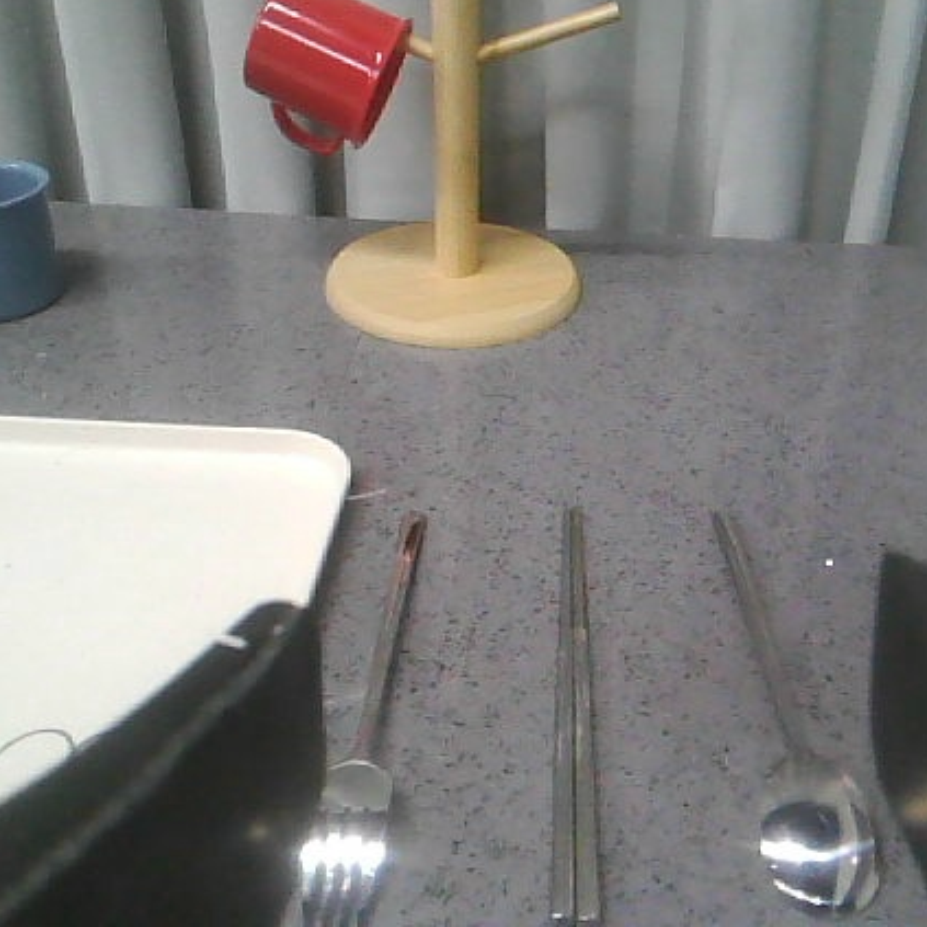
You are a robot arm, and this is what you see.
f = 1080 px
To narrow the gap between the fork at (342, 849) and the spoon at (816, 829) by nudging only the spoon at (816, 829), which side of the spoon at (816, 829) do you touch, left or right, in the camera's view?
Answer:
right
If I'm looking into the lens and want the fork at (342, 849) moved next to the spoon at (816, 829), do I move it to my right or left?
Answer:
left
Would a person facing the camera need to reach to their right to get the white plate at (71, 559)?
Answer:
yes
